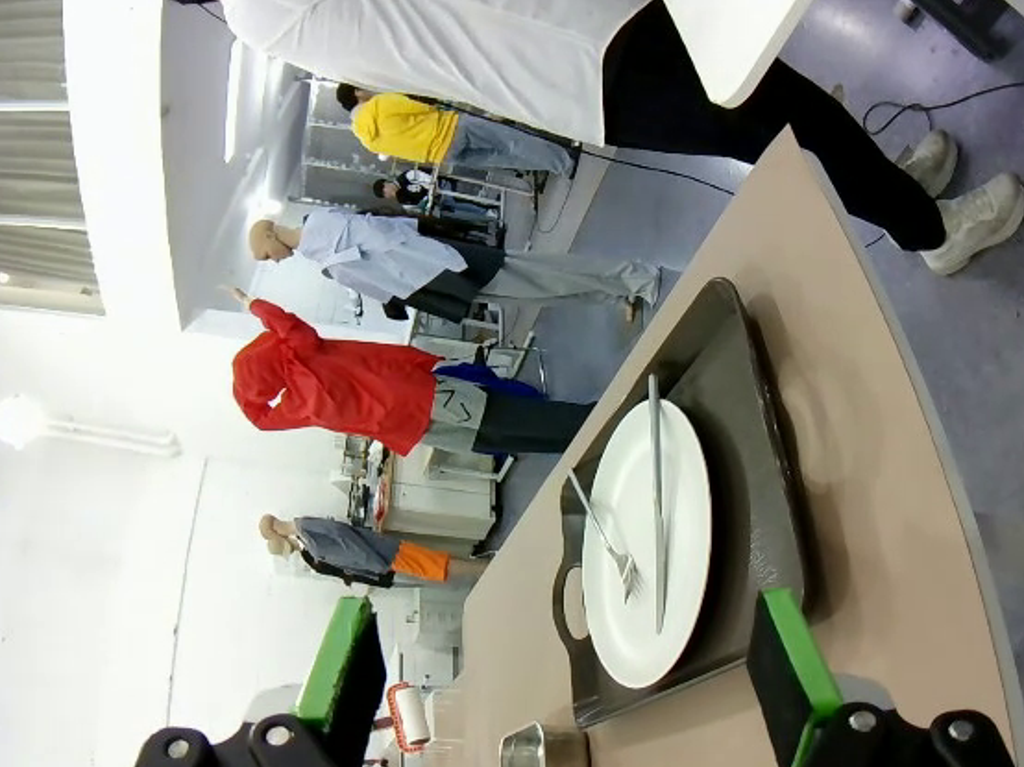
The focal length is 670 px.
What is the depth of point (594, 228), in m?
3.547
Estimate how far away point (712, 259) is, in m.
0.588
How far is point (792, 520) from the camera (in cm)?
39.5
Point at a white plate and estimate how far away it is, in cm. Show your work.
Pixel: (636, 653)
Edges: (646, 405), (646, 684)
Size in pixels = 684 - 405 = 279 px
Actual size: about 25.0 cm
Distance = focal length * actual size / size in pixels = 670 * 25.0 / 279 = 60.0 cm
